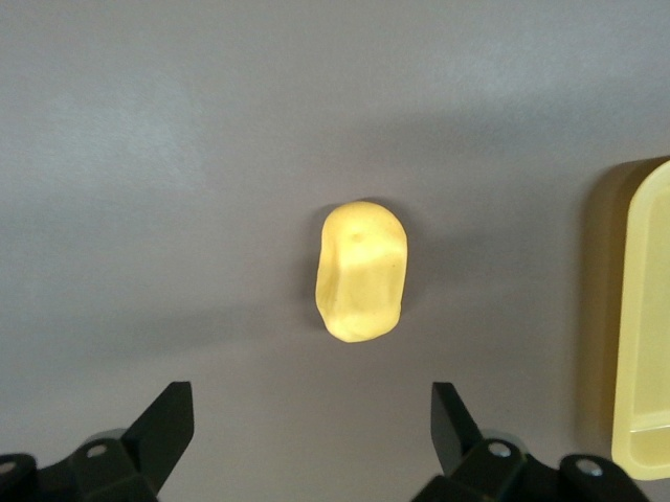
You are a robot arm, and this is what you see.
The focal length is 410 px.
- Need to know the nearer one: the potato near (361, 272) or the point at (111, 461).
(A) the point at (111, 461) (B) the potato near (361, 272)
- (A) the point at (111, 461)
- Please compute the straight-line distance between the potato near (361, 272) and the point at (244, 315).
(A) 10.4 centimeters (B) 22.7 centimeters
- (A) 10.4 centimeters
- Quick sanity check: the point at (461, 365) more than 63 centimeters out from the camera?
(A) Yes (B) No
- (B) No
- From the camera, how far is the point at (58, 106)?
(A) 25.7 centimeters (B) 13.4 centimeters
- (A) 25.7 centimeters
- Need the closer of the point at (244, 315) and the point at (161, 433) to the camera.
(A) the point at (244, 315) (B) the point at (161, 433)
- (B) the point at (161, 433)
- Determine the distance from the point at (439, 213) to the point at (650, 458).
(A) 12.9 centimeters (B) 55.8 centimeters (C) 26.8 centimeters (D) 115.8 centimeters
- (C) 26.8 centimeters
- How far back from the lens is the point at (439, 213)?
(A) 15.9 centimeters (B) 28.5 centimeters
- (B) 28.5 centimeters
